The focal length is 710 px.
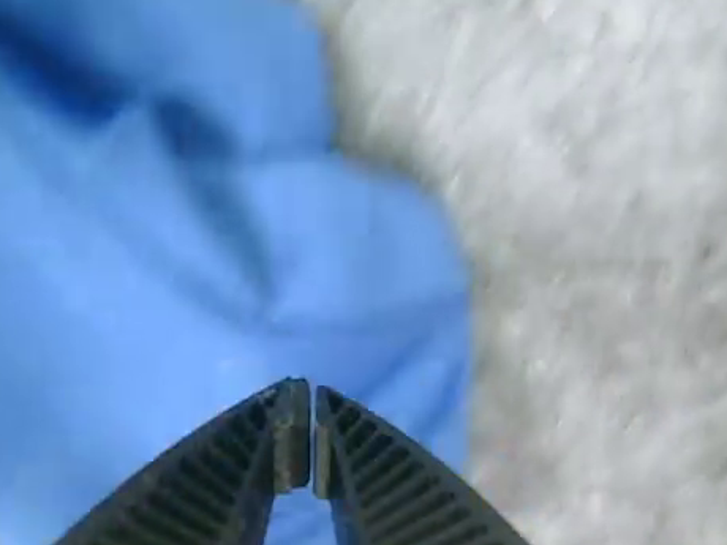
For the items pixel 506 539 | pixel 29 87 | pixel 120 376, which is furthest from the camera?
pixel 120 376

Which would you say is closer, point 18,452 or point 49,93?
point 49,93

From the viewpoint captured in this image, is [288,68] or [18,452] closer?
[288,68]

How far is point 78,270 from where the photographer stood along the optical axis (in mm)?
188

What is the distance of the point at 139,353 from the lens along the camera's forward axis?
0.202 meters

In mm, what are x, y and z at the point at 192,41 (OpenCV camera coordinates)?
(-42, -56, 175)

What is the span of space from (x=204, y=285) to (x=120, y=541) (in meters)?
0.109

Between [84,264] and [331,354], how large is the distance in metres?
0.070

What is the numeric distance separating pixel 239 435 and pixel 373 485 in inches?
0.99

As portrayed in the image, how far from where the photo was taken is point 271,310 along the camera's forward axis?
195mm

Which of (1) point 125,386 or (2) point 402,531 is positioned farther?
(1) point 125,386

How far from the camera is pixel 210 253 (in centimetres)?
18.9

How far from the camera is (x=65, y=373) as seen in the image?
0.205 meters

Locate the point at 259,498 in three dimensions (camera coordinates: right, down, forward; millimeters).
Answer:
(-16, 35, 110)

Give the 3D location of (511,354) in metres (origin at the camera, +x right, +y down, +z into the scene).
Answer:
(0.043, 0.024, 0.207)

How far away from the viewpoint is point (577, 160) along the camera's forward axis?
7.38 inches

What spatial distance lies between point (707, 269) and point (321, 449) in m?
0.132

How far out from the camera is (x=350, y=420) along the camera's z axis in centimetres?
12.5

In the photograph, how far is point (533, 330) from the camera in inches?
8.06

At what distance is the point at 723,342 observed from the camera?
207 millimetres

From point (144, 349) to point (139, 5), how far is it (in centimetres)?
9.1

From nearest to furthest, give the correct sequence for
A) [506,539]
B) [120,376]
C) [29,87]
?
1. [506,539]
2. [29,87]
3. [120,376]
